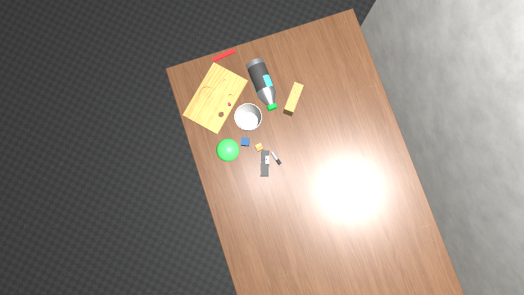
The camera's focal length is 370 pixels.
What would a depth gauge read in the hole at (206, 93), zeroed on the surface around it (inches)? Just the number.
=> 0.2
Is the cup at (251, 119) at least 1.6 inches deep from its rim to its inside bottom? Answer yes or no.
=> yes
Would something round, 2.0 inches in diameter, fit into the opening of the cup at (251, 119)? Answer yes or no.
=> yes
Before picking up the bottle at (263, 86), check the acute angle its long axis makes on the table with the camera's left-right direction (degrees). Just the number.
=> 69
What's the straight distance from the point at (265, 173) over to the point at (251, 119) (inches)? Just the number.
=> 6.7
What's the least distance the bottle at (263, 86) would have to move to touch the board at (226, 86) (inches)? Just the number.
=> 0.5
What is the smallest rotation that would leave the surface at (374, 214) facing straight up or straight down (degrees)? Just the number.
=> 0
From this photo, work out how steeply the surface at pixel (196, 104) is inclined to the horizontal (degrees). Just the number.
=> 0
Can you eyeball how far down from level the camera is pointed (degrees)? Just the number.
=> 83
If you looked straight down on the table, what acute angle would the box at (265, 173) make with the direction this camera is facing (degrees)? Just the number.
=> 1
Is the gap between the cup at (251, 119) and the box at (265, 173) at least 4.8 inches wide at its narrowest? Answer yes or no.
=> no
